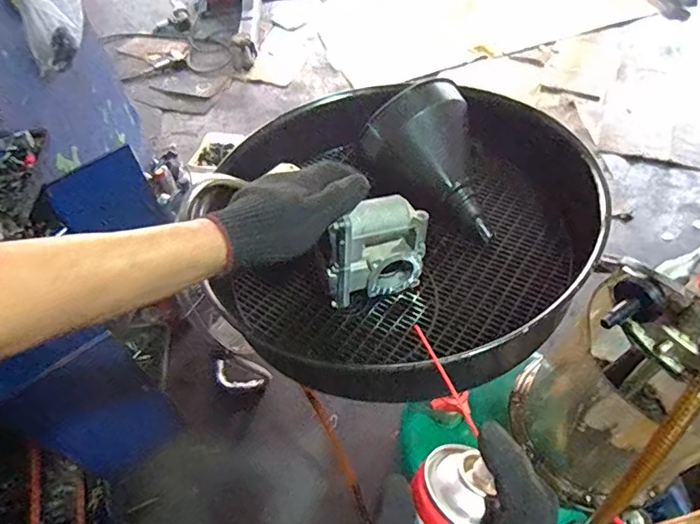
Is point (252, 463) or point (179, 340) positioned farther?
point (179, 340)

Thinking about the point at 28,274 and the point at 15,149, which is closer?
the point at 28,274

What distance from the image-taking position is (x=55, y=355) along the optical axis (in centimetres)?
100.2

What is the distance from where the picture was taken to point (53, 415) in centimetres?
108.6

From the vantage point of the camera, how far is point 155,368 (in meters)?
1.860

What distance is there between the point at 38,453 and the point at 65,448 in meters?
0.071

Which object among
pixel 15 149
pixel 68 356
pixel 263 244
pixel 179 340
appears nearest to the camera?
pixel 263 244

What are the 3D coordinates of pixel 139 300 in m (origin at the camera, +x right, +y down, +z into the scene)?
(-0.172, 0.032, 0.399)

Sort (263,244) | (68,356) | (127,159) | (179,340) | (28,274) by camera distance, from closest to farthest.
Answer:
1. (28,274)
2. (263,244)
3. (68,356)
4. (127,159)
5. (179,340)

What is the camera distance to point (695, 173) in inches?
93.63

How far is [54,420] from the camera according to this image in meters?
1.099

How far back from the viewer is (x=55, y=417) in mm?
1091

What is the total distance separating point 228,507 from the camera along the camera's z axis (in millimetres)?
1544

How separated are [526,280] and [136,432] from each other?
121.8 cm

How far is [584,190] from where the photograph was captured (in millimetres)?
569

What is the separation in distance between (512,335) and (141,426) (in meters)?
1.250

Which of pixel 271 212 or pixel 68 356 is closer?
pixel 271 212

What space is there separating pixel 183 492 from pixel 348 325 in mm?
1376

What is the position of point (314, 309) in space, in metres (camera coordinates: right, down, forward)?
(-0.039, 0.052, 0.546)

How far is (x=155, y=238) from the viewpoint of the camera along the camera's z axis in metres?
0.388

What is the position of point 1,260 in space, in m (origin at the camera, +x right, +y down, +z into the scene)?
(-0.247, -0.001, 0.345)

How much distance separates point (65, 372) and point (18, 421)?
0.476ft

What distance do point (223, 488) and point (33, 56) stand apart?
5.163ft
